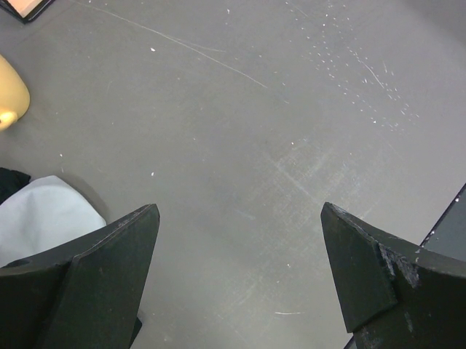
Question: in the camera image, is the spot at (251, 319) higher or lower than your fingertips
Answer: Lower.

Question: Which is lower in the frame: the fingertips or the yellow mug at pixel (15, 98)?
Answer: The fingertips.

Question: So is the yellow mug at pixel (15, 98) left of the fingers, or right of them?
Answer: Left.

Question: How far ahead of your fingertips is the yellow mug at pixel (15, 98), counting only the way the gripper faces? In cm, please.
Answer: 17.4 centimeters.

